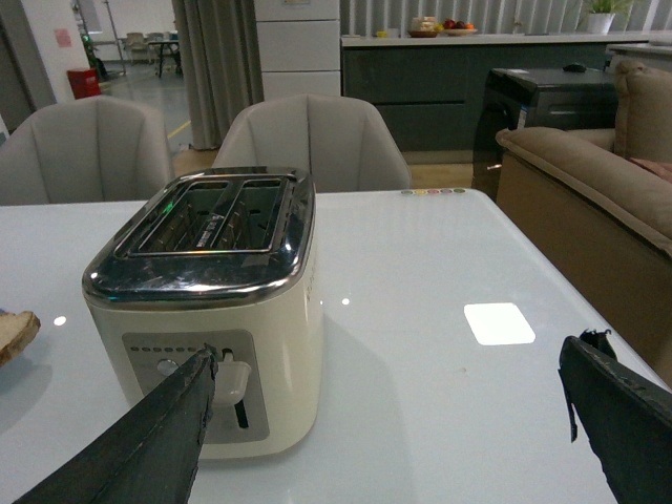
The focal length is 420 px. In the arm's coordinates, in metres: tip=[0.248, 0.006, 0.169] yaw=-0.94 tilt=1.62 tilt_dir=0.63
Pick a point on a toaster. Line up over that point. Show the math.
Toaster: at (211, 267)
Going straight down, the gripper lands: below the picture
Offset right in the picture ≈ -0.093 m
Offset up in the picture ≈ 0.159 m
Picture right, in the arm's axes = (cos(yaw), sin(yaw)) = (cos(-0.94), sin(-0.94)) = (0.590, -0.808)
Picture up, in the arm's axes = (-sin(yaw), cos(yaw)) = (0.808, 0.590)
Move = offset right * picture right + offset up * picture up = -0.093 * (0.590, -0.808) + 0.159 * (0.808, 0.590) = (0.074, 0.169) m
Target = tip + move = (0.248, 0.006) + (0.074, 0.169) = (0.322, 0.175) m
Length of the move = sqrt(0.074^2 + 0.169^2) = 0.184 m
Lined up before moving (within 0.02 m)? 0.184 >= 0.02, so no
